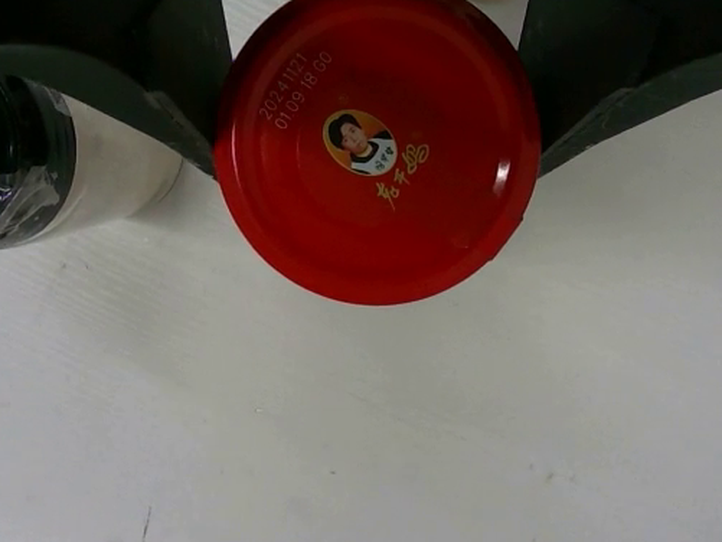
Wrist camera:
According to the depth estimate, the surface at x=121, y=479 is 28.3 cm from the camera.
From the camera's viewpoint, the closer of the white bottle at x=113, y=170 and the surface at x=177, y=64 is the surface at x=177, y=64.
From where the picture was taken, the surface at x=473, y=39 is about 10.5 cm away.
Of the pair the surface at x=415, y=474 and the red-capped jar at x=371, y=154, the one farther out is the surface at x=415, y=474.
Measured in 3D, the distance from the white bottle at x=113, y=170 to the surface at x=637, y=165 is 21.1 cm.
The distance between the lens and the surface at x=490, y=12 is 22.8 cm.
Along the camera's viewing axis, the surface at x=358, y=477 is 27.8 cm out.
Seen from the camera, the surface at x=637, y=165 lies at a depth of 24.1 cm.
